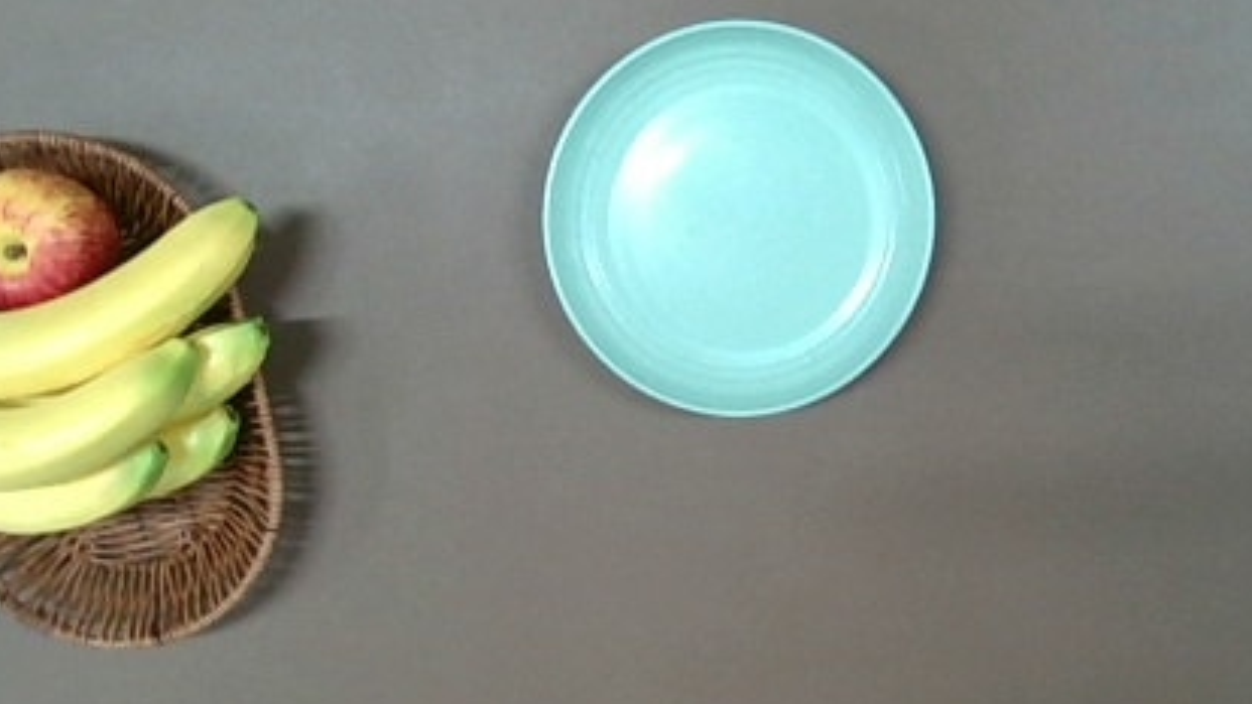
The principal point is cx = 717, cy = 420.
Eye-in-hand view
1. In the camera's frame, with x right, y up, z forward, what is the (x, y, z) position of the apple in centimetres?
(-33.2, 9.0, 56.3)
